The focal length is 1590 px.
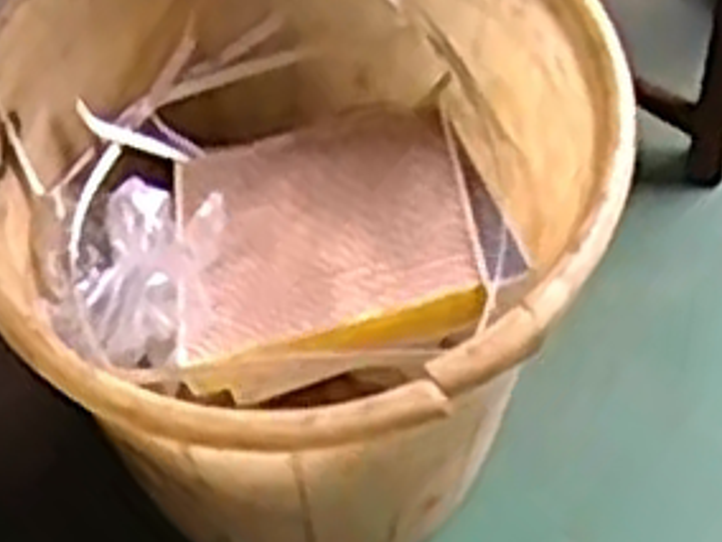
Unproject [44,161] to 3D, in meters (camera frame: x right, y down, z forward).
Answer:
(-0.246, -0.085, 1.229)

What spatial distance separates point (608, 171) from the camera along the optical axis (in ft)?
3.66

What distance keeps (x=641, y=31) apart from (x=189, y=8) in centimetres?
82.6

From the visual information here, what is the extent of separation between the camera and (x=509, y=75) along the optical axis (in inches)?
49.91

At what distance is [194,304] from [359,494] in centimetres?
22.5

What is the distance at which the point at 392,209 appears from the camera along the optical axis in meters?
1.23

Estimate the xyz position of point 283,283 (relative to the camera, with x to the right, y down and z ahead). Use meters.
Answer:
(-0.057, 0.009, 1.160)

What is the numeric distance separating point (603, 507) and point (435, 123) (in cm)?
51.2

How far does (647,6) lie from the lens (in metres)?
1.92

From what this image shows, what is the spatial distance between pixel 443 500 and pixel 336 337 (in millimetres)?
279

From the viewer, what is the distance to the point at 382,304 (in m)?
1.13

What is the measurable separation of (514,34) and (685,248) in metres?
0.51

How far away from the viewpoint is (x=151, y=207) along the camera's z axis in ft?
4.09

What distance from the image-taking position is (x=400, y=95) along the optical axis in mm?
1378

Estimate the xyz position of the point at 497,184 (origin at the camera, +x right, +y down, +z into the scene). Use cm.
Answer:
(11.2, -7.1, 133.3)

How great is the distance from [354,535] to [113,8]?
475 mm

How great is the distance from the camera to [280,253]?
119.4 centimetres

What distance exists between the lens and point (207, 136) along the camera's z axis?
1.42m
